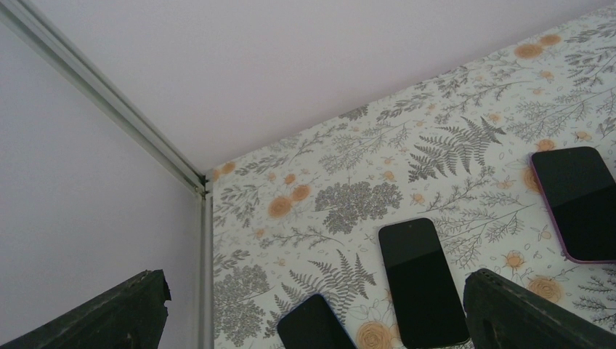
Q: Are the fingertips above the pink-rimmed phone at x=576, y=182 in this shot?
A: No.
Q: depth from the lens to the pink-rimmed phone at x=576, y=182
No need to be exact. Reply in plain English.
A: Seen from the camera, the pink-rimmed phone at x=576, y=182 lies at a depth of 369 mm.
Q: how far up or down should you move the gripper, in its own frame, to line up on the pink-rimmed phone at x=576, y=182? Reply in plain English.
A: In gripper coordinates, the vertical correction needed to align with the pink-rimmed phone at x=576, y=182 is 94 mm down.
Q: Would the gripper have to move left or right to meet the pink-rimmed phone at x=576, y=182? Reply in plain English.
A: For alignment with the pink-rimmed phone at x=576, y=182, the direction of travel is right.
